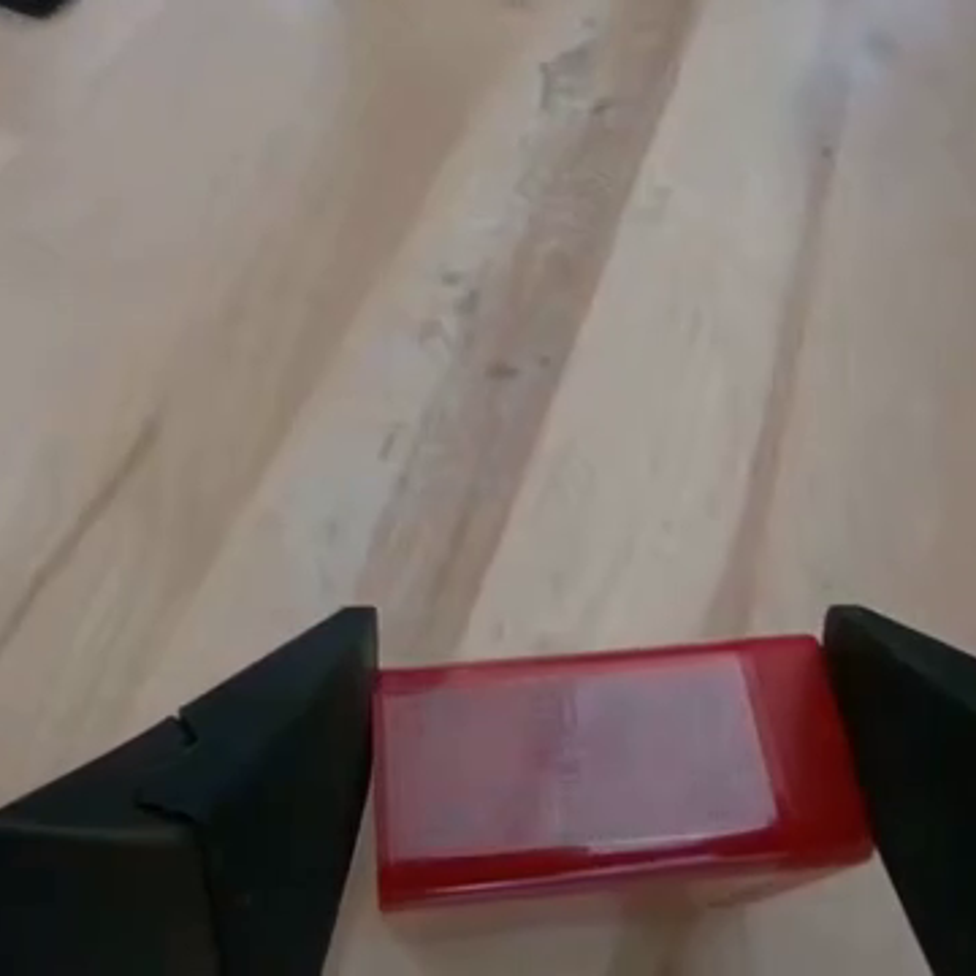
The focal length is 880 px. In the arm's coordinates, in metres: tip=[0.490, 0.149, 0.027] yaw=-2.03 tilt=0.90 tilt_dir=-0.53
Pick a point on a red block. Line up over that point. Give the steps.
Red block: pixel (608, 774)
Spot straight below the gripper: (601, 641)
Error right in the image ≈ -0.001 m
Error up in the image ≈ -0.018 m
Image right, in the arm's axes = (cos(yaw), sin(yaw)) = (cos(-2.03), sin(-2.03)) = (-0.443, -0.896)
Image up, in the arm's axes = (-sin(yaw), cos(yaw)) = (0.896, -0.443)
Move = error right × image right + error up × image up = -0.001 × (-0.443, -0.896) + (-0.018) × (0.896, -0.443) = (-0.016, 0.009) m
New position = tip + move = (0.490, 0.149) + (-0.016, 0.009) = (0.474, 0.158) m
Distance to move = √((-0.016)² + 0.009²) = 0.018 m
Lined up before moving (within 0.02 m)? 0.018 < 0.02, so yes
